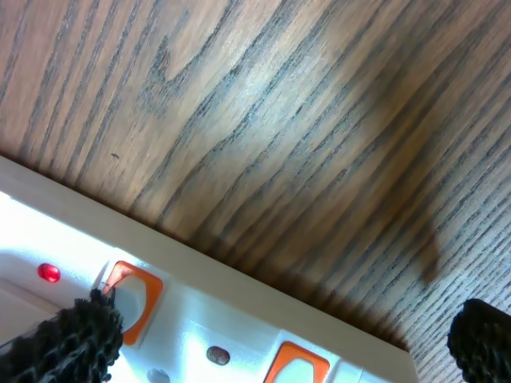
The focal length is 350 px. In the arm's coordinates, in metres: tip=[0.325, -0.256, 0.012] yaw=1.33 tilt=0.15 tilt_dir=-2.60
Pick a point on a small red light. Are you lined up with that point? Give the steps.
Small red light: at (48, 271)
Spot straight below the gripper: (300, 272)
Gap right in the image ≈ -0.071 m
Gap up in the image ≈ 0.008 m
Image right, in the arm's axes = (cos(yaw), sin(yaw)) = (cos(1.33), sin(1.33)) = (0.238, 0.971)
Image up, in the arm's axes = (-sin(yaw), cos(yaw)) = (-0.971, 0.238)
Move = gap right * image right + gap up * image up = -0.071 * (0.238, 0.971) + 0.008 * (-0.971, 0.238) = (-0.025, -0.067) m
New position = tip + move = (0.325, -0.256) + (-0.025, -0.067) = (0.300, -0.323) m
Distance to move = sqrt((-0.025)^2 + (-0.067)^2) = 0.072 m
Lined up (within 0.02 m)? 0.072 >= 0.02, so no
